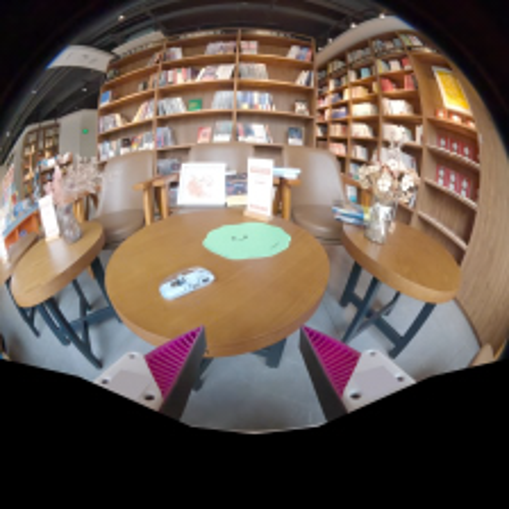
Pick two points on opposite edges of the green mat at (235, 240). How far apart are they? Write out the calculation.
Actual span ≈ 25.0 cm
Opposite edges: (203, 240), (289, 240)
Span in the image = 289 - 203 = 86 px
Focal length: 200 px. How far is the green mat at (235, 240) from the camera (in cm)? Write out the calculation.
Distance = focal length · actual span / span in the image = 200 · 25.0 / 86 = 58.1 cm
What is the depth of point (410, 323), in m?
0.864
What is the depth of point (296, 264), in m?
0.472
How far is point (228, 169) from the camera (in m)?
1.211
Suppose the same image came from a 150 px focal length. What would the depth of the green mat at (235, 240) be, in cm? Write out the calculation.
Distance = focal length · actual span / span in the image = 150 · 25.0 / 86 = 43.6 cm
